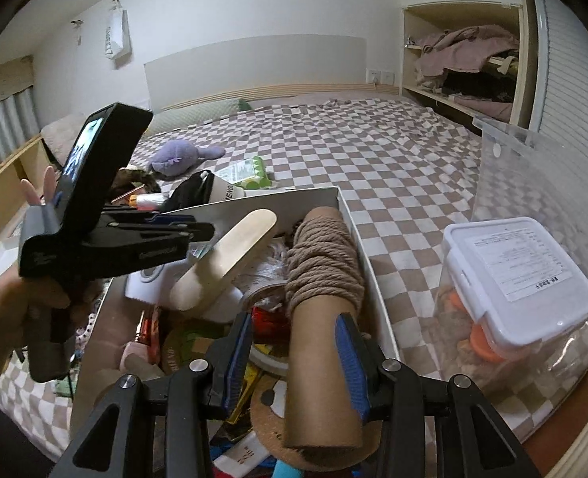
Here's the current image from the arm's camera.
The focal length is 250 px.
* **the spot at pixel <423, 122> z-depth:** 30.7 inches.
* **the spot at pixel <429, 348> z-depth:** 9.0 inches.
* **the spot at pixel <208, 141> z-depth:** 31.5 inches.
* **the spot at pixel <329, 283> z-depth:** 5.9 inches.
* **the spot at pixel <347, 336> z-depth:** 3.7 inches.
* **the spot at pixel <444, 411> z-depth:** 2.1 inches.
